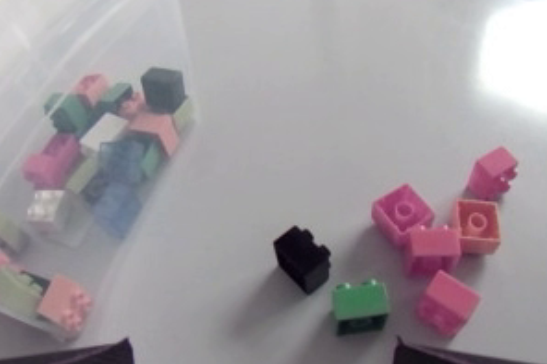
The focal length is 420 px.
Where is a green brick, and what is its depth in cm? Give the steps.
Pixel: (359, 300)
Opposite edges: (333, 310), (388, 303)
Size in pixels = √((388 - 333)² + (310 - 303)²) = 55 px
Physical size ≈ 3.2 cm
Depth = focal length × physical size / size in pixels = 420 × 3.2 / 55 = 24.4 cm
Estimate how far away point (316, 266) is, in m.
0.249
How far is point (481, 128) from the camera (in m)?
0.321
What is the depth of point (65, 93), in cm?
19.4
